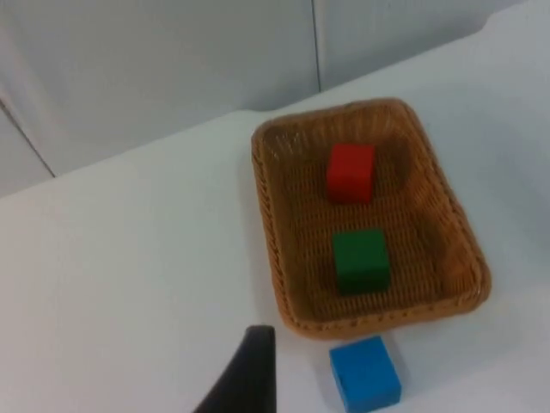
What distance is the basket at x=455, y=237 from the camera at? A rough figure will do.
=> Roughly 52 centimetres from the viewpoint.
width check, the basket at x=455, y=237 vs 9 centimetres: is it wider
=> Yes.
